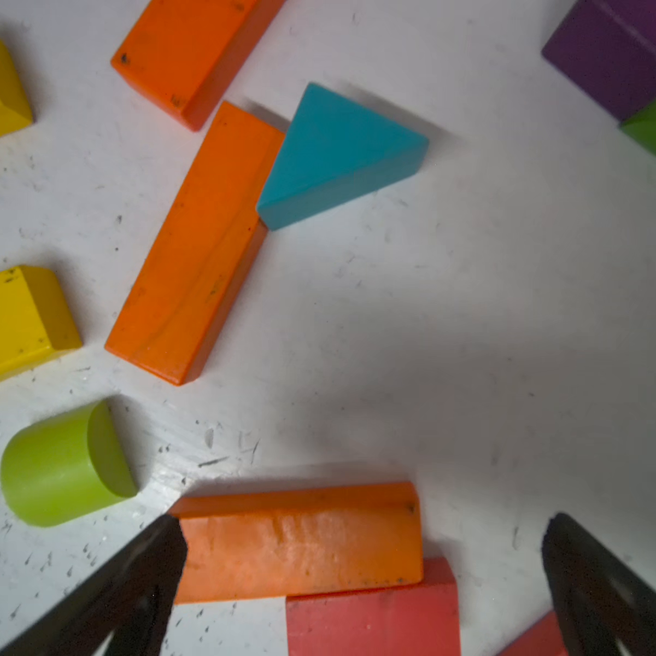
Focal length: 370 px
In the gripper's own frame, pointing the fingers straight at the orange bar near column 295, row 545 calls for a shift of 2.5 cm left and 3.4 cm down.
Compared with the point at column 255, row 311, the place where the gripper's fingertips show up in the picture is lower.
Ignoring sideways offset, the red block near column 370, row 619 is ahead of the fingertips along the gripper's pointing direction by 1.0 cm.
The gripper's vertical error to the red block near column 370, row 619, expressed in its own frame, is 5.7 cm down.
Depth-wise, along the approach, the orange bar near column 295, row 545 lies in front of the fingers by 2.0 cm.
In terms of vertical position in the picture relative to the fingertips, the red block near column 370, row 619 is further down.
